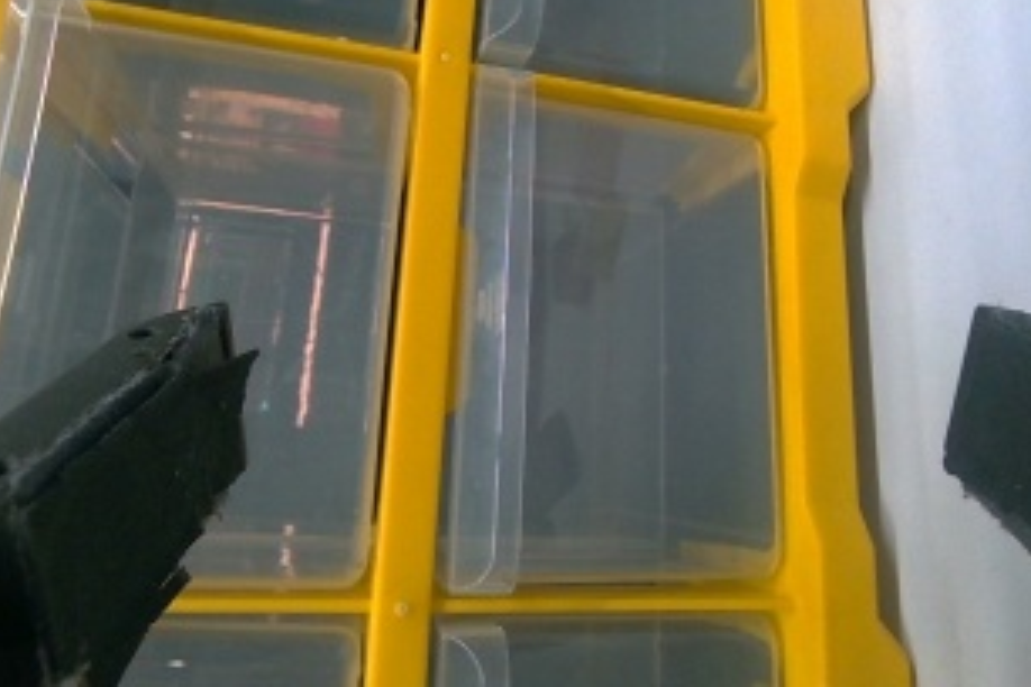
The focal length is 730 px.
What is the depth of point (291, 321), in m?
0.155
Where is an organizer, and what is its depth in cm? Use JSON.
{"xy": [611, 469], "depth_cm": 16.9}
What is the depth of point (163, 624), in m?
0.138
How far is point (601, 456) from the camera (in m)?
0.169
